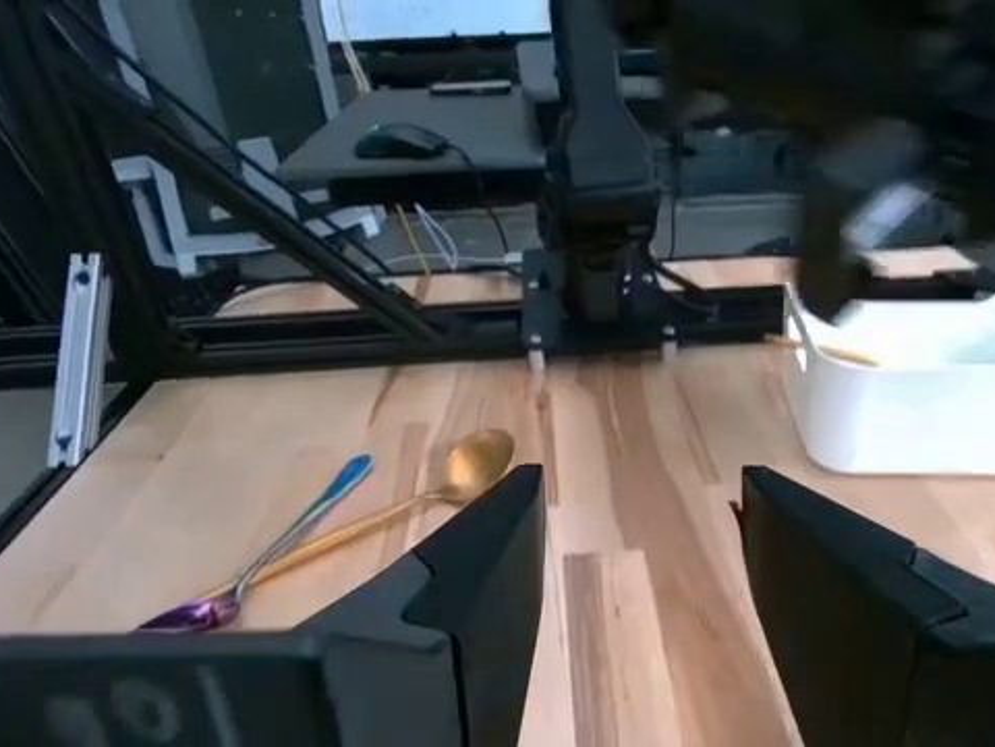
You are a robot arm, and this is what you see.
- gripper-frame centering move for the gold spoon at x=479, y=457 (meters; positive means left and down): (+0.075, +0.134)
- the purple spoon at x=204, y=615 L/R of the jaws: left
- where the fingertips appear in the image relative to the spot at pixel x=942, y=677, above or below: above
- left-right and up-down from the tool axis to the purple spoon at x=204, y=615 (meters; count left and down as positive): (+0.193, +0.163)
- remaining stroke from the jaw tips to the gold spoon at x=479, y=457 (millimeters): 267
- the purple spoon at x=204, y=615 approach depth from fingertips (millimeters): 161
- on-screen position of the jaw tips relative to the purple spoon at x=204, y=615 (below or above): above
